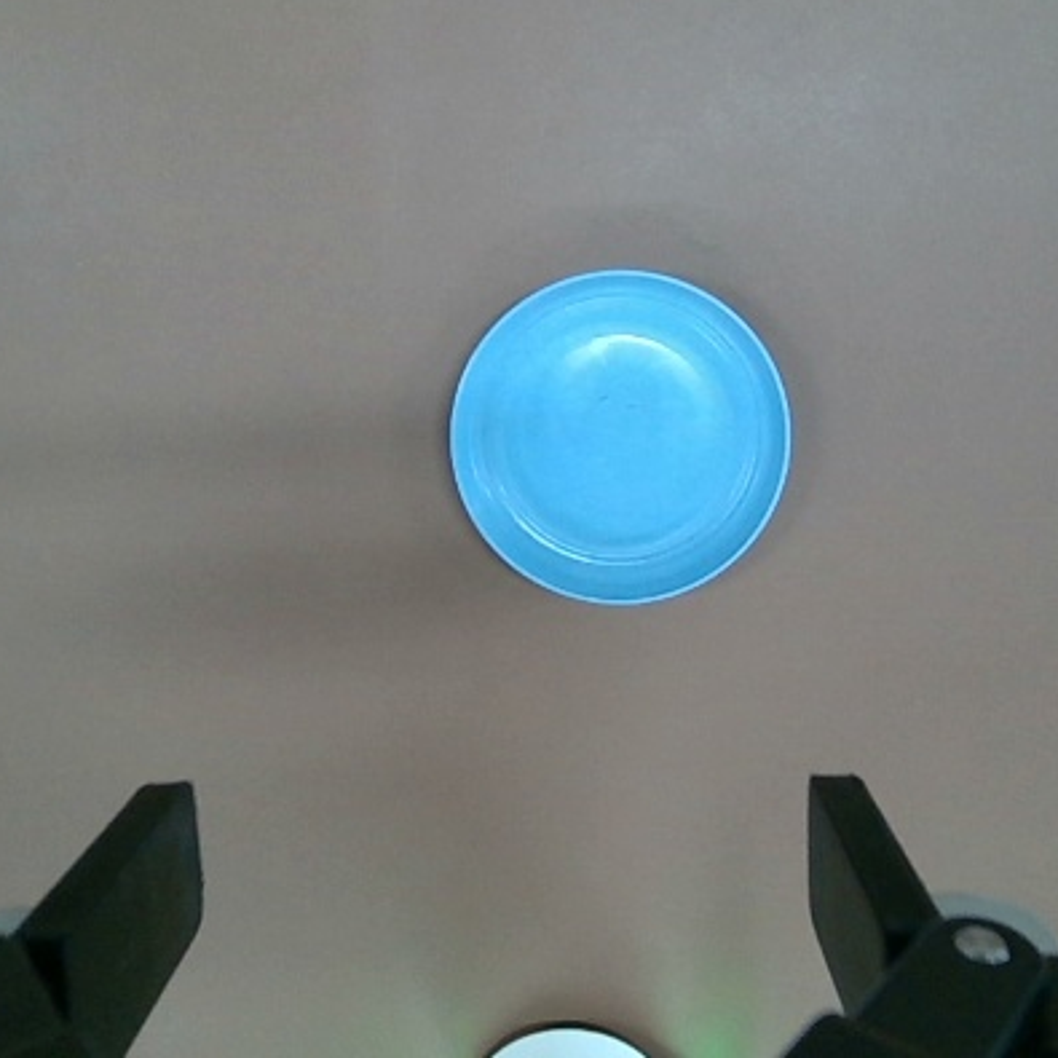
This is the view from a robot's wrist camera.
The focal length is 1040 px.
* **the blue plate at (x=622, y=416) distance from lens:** 617 millimetres.
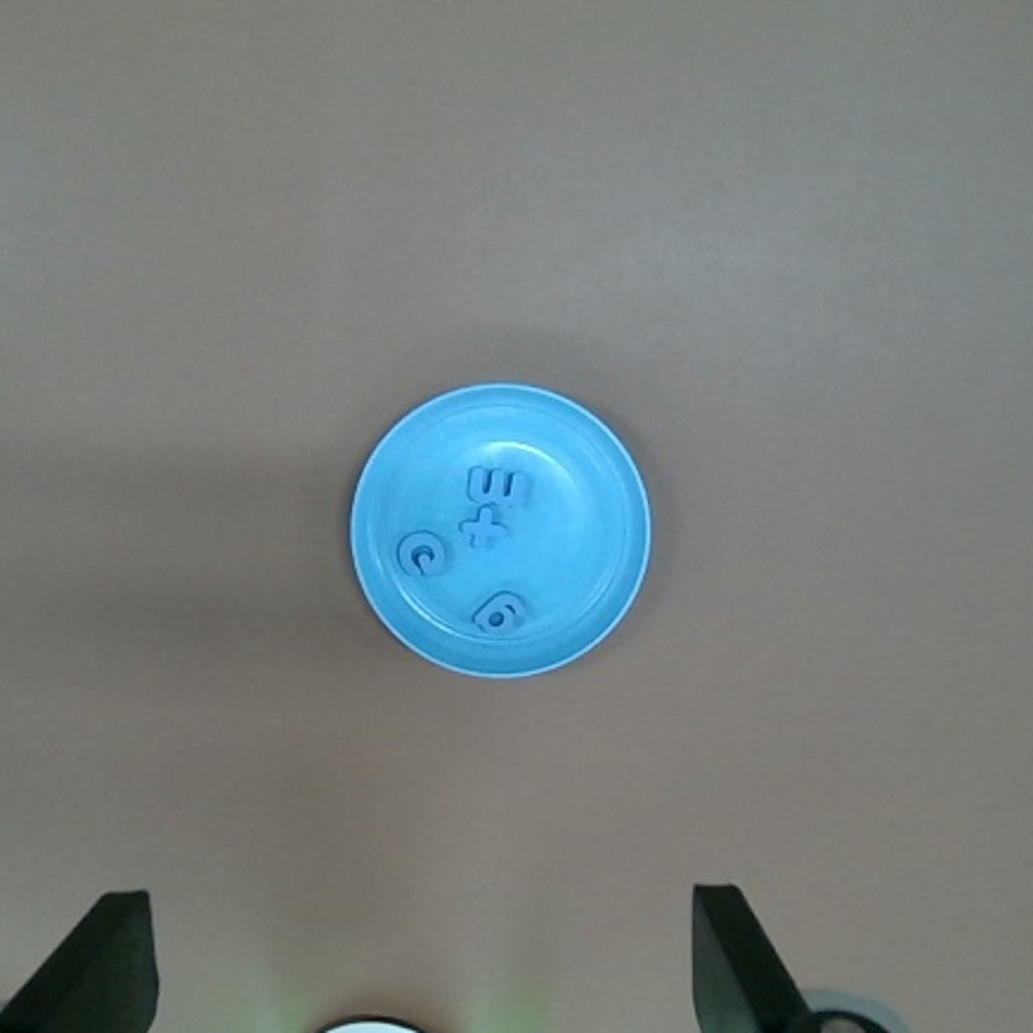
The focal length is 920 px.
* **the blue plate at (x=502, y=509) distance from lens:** 616 millimetres.
